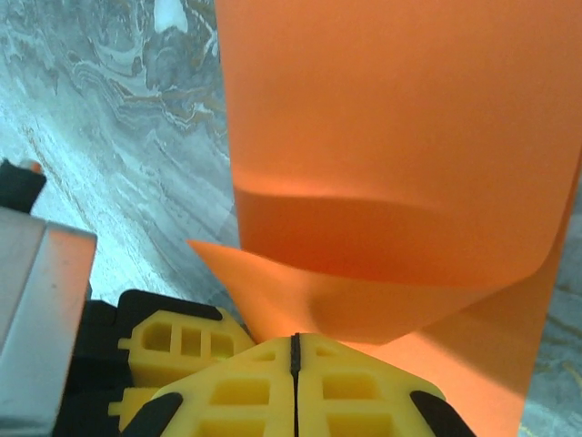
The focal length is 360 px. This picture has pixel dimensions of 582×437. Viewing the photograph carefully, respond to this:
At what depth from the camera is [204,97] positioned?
12.9cm

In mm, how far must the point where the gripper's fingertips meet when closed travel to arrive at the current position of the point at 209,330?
53

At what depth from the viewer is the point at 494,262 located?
0.080 metres

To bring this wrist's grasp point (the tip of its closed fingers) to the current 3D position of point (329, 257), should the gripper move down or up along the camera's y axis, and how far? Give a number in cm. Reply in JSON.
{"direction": "up", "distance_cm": 2.4}

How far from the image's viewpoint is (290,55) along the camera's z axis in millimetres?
100

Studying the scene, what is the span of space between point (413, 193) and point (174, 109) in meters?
0.103

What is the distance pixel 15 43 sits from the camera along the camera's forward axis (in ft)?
0.791

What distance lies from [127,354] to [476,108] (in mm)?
119

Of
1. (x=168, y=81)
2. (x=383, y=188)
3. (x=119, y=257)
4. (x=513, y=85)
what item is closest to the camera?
(x=513, y=85)

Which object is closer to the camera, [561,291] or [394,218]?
[561,291]

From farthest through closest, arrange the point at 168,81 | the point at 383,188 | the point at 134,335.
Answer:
the point at 168,81
the point at 134,335
the point at 383,188

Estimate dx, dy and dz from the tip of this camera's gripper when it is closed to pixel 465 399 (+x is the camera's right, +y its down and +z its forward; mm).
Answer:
(45, 13, 1)

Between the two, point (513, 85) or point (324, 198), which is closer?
point (513, 85)

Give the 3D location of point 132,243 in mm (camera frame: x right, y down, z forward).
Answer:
(-93, 14, 206)

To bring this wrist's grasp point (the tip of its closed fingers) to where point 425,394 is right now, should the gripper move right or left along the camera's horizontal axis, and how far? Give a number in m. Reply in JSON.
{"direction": "right", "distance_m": 0.022}

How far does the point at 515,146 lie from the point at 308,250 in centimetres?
6.5

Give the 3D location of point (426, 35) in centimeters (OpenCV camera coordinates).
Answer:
(2.9, -4.0, 7.6)

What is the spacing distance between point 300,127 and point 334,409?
7.4cm

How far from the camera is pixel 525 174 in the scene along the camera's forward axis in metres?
0.071

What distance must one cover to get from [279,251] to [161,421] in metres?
0.074

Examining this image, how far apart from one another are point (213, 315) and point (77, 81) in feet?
0.504

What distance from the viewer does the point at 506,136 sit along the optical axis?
7.2 cm

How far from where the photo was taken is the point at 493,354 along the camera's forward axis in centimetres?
8.6

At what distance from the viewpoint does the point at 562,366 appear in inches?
3.02

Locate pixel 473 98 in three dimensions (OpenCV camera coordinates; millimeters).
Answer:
(38, -25, 74)

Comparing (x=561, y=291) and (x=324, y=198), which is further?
(x=324, y=198)

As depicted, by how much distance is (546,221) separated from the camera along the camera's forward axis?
0.071m
